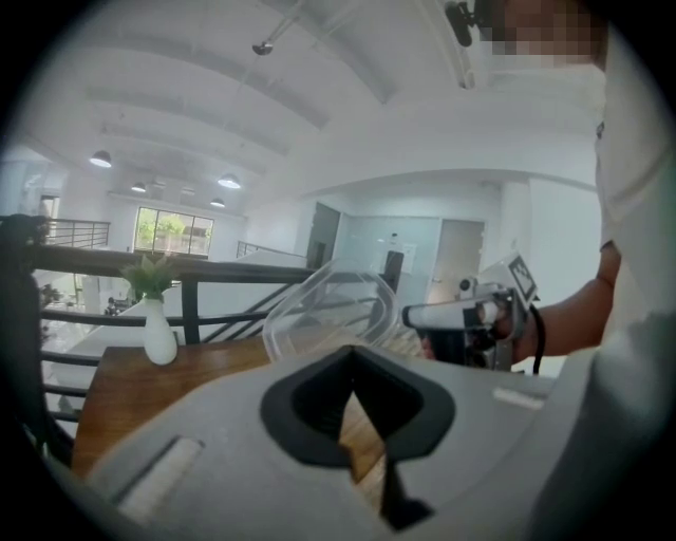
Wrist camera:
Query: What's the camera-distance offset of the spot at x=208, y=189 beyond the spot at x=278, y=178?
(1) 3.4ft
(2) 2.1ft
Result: (2) 2.1ft
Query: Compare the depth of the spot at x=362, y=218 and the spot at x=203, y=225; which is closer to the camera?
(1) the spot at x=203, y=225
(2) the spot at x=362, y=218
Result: (2) the spot at x=362, y=218
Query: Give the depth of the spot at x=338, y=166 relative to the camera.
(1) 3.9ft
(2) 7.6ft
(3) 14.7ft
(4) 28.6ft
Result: (2) 7.6ft
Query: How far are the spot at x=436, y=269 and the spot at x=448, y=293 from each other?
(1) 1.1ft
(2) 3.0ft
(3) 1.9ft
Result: (3) 1.9ft
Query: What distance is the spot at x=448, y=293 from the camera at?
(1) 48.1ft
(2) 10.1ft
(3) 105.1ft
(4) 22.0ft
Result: (2) 10.1ft
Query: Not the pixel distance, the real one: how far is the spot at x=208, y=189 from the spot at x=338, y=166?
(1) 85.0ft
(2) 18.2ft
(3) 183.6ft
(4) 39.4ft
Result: (2) 18.2ft
